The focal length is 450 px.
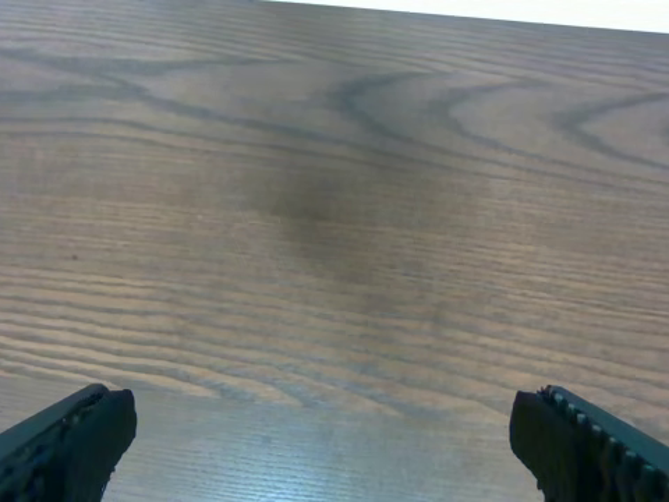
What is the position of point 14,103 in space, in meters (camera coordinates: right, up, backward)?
(-0.281, 0.129, -0.388)

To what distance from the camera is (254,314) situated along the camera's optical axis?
343 millimetres

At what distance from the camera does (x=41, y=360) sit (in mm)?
332

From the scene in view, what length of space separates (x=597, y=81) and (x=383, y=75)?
7.44 inches

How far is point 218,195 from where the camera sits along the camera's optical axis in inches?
14.50

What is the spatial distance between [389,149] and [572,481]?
0.323m

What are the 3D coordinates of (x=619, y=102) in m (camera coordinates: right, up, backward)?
(0.249, 0.130, -0.396)

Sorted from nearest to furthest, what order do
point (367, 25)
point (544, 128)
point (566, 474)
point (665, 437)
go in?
point (566, 474), point (665, 437), point (544, 128), point (367, 25)

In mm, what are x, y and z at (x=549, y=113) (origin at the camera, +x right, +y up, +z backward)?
(186, 119, -393)

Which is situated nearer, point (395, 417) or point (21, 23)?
point (395, 417)

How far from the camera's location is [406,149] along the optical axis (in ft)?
1.252

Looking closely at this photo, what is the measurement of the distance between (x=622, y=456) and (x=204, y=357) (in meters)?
0.303

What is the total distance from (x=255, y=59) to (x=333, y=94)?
7.8 cm

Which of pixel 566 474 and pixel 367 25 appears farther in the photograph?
pixel 367 25

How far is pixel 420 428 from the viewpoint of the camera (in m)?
0.324

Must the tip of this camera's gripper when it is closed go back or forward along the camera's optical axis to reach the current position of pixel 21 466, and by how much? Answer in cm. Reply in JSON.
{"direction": "back", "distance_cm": 2.7}

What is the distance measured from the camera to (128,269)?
351 mm

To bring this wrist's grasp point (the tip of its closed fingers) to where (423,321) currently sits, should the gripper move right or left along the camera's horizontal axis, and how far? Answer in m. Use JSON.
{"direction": "right", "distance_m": 0.069}

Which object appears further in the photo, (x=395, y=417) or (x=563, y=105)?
(x=563, y=105)

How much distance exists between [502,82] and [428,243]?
0.541 feet

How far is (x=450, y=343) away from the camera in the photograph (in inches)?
13.39

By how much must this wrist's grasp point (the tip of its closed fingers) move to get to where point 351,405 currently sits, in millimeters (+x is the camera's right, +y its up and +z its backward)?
(15, -78, -232)

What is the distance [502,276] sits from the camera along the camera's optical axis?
354 mm

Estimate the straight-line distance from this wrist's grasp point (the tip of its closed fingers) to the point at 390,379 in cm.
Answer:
24.9

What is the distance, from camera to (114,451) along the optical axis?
0.324 feet

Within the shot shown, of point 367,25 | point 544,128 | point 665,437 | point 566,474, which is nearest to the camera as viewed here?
point 566,474

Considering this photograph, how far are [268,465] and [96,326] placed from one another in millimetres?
165
